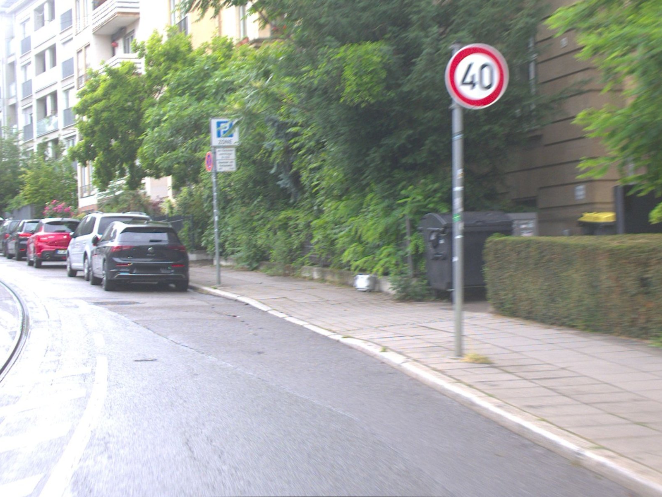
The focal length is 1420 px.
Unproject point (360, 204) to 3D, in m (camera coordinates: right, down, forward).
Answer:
(0.58, -0.86, 27.96)

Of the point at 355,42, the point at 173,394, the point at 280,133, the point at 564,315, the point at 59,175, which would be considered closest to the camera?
the point at 173,394

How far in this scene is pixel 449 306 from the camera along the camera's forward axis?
77.6ft

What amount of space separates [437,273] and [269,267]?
12.1 metres

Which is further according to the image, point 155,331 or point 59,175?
point 59,175

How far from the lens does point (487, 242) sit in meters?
22.7

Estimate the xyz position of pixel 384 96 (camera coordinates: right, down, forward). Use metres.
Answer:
(0.86, -2.41, 22.72)

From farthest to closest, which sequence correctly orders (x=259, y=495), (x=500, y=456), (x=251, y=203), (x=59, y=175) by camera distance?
(x=59, y=175)
(x=251, y=203)
(x=500, y=456)
(x=259, y=495)

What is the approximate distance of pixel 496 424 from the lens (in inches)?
406

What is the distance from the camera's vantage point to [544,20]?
2272cm

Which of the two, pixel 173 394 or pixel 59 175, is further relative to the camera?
pixel 59 175

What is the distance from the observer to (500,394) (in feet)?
39.1

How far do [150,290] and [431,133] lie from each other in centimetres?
789

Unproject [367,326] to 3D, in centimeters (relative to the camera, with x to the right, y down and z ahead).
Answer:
(54, 115, 2121)

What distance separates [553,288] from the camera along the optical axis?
16739 millimetres

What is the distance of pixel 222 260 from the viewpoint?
3939 centimetres

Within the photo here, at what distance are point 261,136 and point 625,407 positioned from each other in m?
17.1

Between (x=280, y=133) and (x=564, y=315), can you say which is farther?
(x=280, y=133)

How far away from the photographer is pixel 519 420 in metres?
10.5

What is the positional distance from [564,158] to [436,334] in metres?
8.50

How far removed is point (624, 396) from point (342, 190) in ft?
53.9

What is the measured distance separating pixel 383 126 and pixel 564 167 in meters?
3.80

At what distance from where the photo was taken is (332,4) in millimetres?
25244
